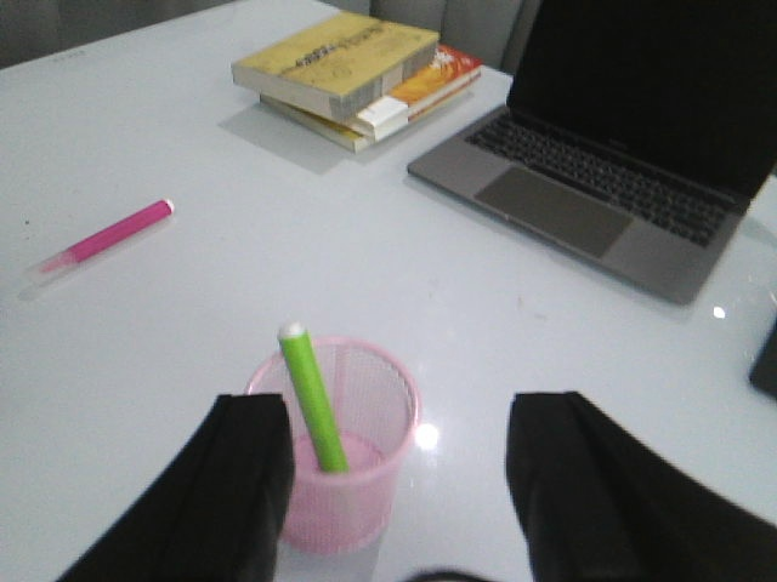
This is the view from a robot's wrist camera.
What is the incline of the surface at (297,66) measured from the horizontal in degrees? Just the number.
5
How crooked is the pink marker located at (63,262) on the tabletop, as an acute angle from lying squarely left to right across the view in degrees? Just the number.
49
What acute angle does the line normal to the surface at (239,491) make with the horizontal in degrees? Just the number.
64
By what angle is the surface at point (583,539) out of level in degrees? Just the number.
24
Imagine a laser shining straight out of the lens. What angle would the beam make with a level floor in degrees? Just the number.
45
